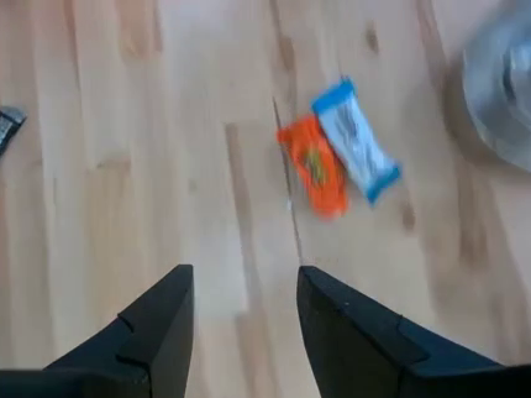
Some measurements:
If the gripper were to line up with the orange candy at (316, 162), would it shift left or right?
right
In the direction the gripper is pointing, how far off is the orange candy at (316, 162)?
199 millimetres
